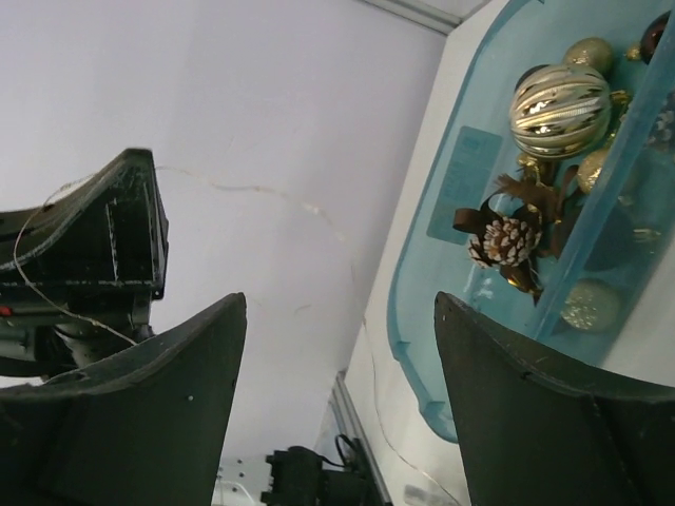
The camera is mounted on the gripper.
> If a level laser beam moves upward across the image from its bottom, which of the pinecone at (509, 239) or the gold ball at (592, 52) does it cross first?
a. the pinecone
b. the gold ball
a.
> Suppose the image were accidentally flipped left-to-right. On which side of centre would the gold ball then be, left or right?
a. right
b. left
b.
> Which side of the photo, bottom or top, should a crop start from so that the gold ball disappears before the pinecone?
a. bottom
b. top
b.
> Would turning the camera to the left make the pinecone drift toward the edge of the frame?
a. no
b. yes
b.
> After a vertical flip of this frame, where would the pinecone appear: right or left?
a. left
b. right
b.
